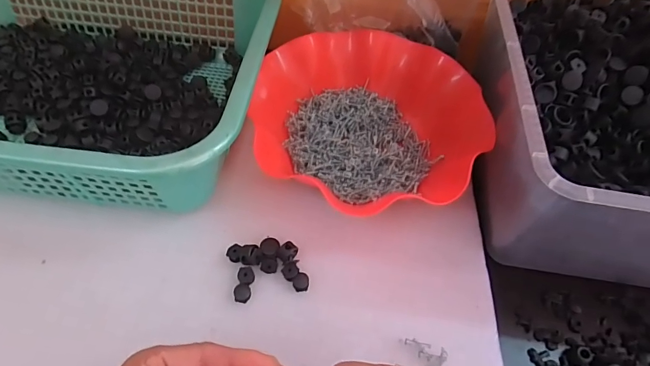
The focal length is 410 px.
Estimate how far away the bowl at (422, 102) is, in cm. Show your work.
Edge pixels: (250, 118), (493, 118)
Real span ≈ 24.0 cm
Apparent span = 493 - 250 = 243 px
Distance = focal length * real span / apparent span = 410 * 24.0 / 243 = 40.5 cm
